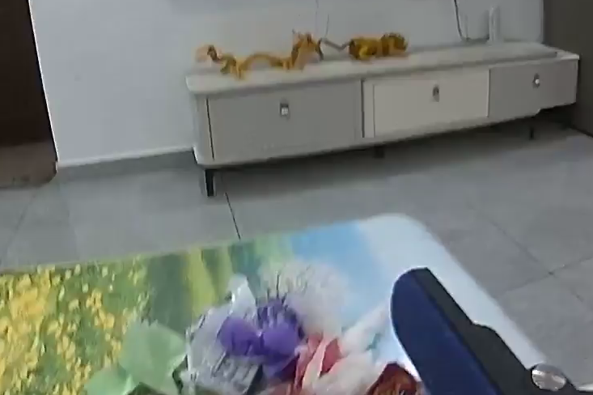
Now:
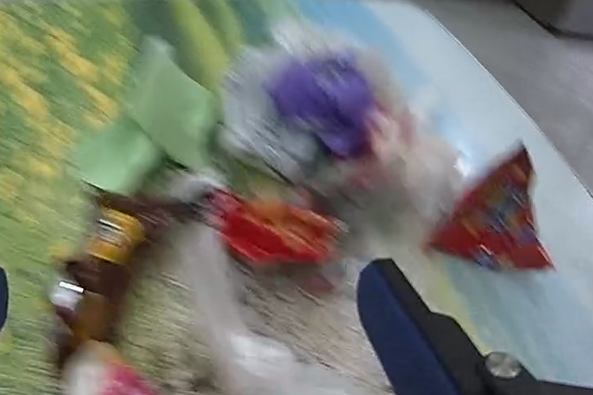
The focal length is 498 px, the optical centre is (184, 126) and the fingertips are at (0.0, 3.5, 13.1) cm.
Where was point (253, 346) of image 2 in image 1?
out of view
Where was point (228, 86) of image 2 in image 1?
[189, 337]
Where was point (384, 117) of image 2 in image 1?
[311, 345]
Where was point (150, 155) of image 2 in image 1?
[136, 388]
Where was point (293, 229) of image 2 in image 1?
out of view
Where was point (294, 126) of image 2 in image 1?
[239, 361]
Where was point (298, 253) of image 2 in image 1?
out of view
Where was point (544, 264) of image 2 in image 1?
out of view
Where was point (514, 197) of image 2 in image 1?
out of view
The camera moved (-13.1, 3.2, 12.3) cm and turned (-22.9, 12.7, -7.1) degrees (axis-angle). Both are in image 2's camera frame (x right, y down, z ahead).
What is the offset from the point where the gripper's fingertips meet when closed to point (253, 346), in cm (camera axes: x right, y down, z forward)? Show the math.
In image 1: out of view, so can't triangulate
Depth by eye ≈ 22.4 cm
Right of the camera ≈ 3.4 cm
Down from the camera ≈ 10.7 cm
Offset = (right, down, depth) − fingertips = (3.4, 10.7, 22.4) − (0.0, 3.5, 13.1) = (3.4, 7.2, 9.3) cm
Is that point where the fingertips would close? no
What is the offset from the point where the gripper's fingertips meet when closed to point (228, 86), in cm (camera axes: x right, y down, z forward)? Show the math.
In image 1: (189, 337)
Lens distortion: noticeable, but triangulation still works here
With the camera's turn undone = (189, 337) rotated by (22.9, -12.7, 7.1) degrees = (67, 121)
Shift in x = 67 − 228 = -161 px
Pixels from centre = 67 − 184 = -117 px
Depth = (focal length × move right − pixels from centre × move ahead) / shift = (498 × (-13.1) − (-117) × 12.3) / (-161) = (-6523.8 − (-1439.1)) / (-161) = -5084.7 / (-161) = 31.6 cm
Right of the camera = (x − centre x) × depth / focal length = (228 − 184) × 31.6 / 498 = 2.8 cm
Down from the camera = (y − centre y) × depth / focal length = (86 − 126) × 31.6 / 498 = -2.5 cm
Offset = (right, down, depth) − fingertips = (2.8, -2.5, 31.6) − (0.0, 3.5, 13.1) = (2.8, -6.0, 18.5) cm
Is that point where the fingertips would close? no
